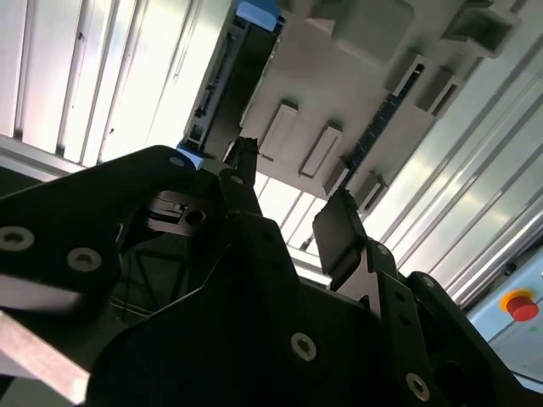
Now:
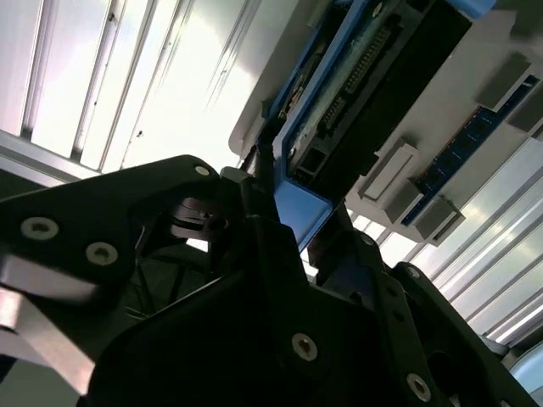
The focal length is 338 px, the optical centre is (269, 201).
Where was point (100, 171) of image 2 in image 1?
[81, 164]
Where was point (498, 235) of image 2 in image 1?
[429, 205]
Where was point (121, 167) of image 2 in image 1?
[98, 160]
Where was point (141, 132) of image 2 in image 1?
[112, 130]
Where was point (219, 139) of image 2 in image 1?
[176, 132]
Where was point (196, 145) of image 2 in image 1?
[159, 135]
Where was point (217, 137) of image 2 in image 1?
[175, 130]
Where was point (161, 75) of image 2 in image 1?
[124, 81]
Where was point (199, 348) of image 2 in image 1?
on the gripper
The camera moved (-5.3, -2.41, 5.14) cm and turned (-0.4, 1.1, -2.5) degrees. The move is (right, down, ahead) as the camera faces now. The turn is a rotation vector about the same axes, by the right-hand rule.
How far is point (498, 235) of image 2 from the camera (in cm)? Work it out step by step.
Same point in image 1: (429, 205)
Lens distortion: small
Without the rotation = (429, 205) rotated by (0.4, -1.1, 2.5) degrees = (421, 209)
Disparity in x = 421 - 498 = -77 px
Pixels from centre = 421 - 269 = 152 px
Depth = (focal length × move right - pixels from centre × move ahead) / disparity = (338 × (-5.3) - 152 × 5.14) / (-77) = (-1791.4 - 781.28) / (-77) = -2572.68 / (-77) = 33.4 cm
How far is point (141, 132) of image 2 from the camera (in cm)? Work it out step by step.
Same point in image 1: (112, 130)
Lens distortion: small
Without the rotation = (112, 130) rotated by (0.4, -1.1, 2.5) degrees = (107, 120)
Disparity in x = 107 - 141 = -34 px
Pixels from centre = 107 - 269 = -162 px
Depth = (focal length × move right - pixels from centre × move ahead) / disparity = (338 × (-5.3) - (-162) × 5.14) / (-34) = (-1791.4 - (-832.68)) / (-34) = -958.72 / (-34) = 28.2 cm
